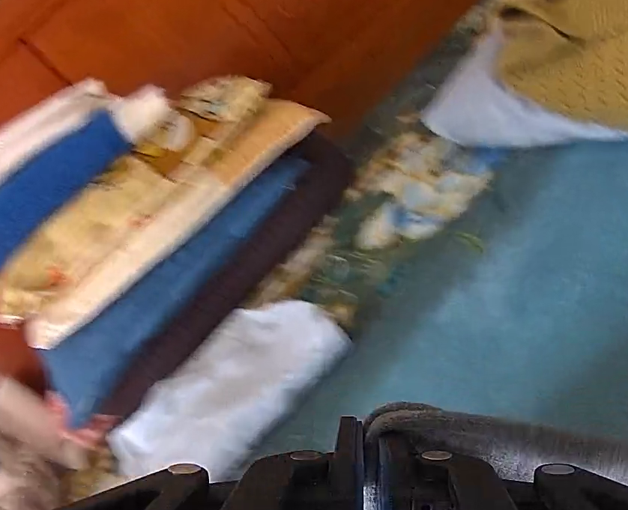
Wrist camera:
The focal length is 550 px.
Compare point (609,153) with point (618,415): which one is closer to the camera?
Point (618,415)
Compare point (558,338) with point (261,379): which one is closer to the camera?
Point (558,338)
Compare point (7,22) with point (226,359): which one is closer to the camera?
Point (226,359)
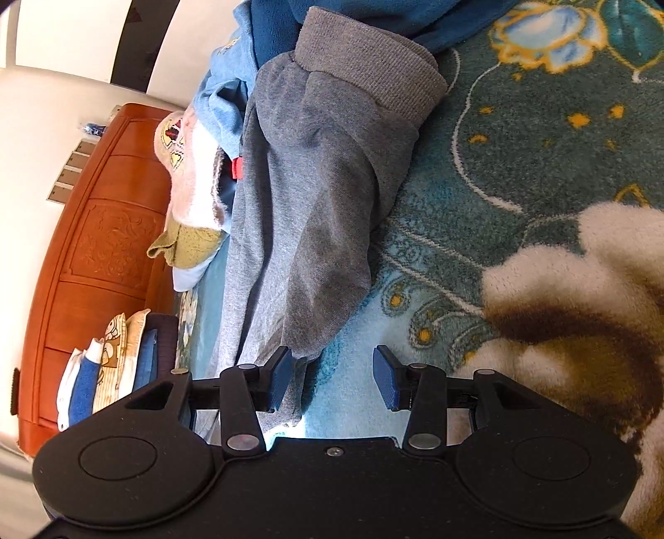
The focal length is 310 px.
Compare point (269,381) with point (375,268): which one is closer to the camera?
Point (269,381)
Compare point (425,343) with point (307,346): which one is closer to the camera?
Point (425,343)
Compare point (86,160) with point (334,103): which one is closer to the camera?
Point (334,103)
